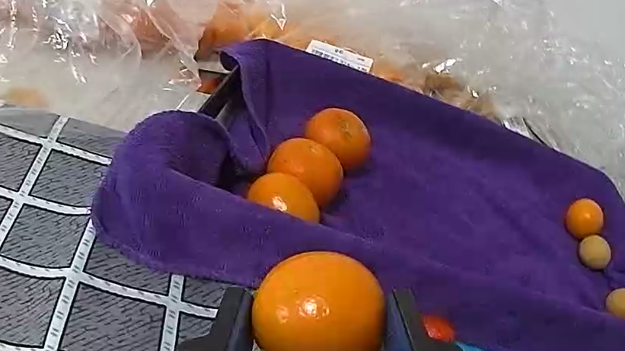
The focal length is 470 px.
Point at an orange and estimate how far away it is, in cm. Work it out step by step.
Location: (318, 307)
Opposite edges: (251, 316), (384, 316)
Size in pixels = 384 − 251 = 133 px
Real size ≈ 3.1 cm
Distance = focal length × real size / size in pixels = 470 × 3.1 / 133 = 11.0 cm
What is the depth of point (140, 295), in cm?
17.3
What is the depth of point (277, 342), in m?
0.102
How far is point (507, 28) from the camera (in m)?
0.432
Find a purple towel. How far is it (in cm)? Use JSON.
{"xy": [454, 208], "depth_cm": 29.6}
